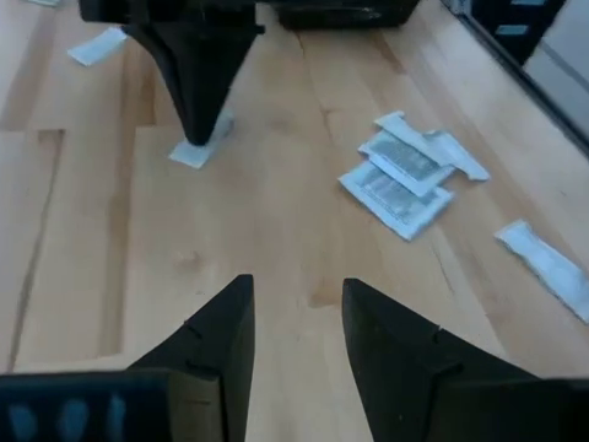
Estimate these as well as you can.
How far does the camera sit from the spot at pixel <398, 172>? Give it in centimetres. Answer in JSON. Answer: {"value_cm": 25.8}
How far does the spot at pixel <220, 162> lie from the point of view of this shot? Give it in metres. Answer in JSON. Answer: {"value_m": 0.247}
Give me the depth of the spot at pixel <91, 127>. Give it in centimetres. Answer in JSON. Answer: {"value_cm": 25.1}
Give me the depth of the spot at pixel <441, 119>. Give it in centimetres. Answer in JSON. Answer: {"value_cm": 30.7}
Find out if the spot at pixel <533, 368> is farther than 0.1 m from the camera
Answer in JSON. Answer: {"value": true}
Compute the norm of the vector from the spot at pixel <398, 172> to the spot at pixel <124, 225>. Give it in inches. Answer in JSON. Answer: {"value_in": 6.6}
